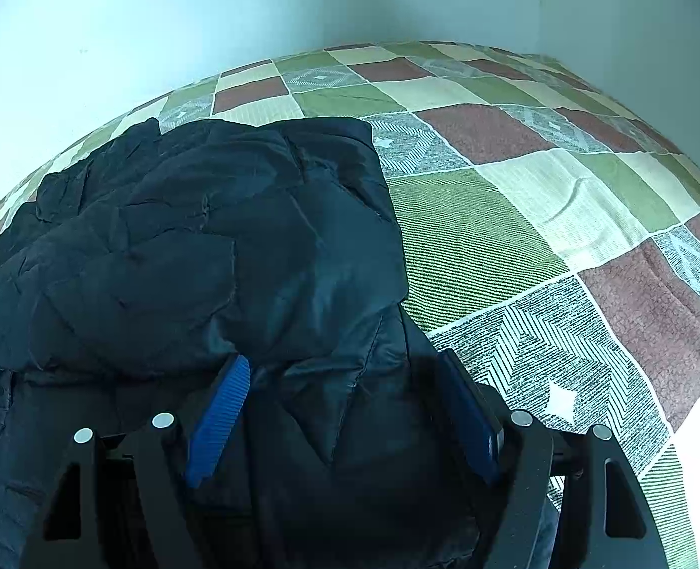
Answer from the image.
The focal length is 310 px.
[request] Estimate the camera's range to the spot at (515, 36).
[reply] The spot at (515, 36) sits 417mm from the camera.
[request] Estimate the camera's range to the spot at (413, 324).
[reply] The spot at (413, 324) sits 103mm from the camera.
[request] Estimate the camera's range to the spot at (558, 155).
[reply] The spot at (558, 155) sits 169mm from the camera.
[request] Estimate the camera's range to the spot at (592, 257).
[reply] The spot at (592, 257) sits 116mm from the camera.
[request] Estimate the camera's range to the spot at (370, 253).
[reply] The spot at (370, 253) sits 107mm from the camera.
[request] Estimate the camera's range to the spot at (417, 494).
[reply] The spot at (417, 494) sits 70mm from the camera.
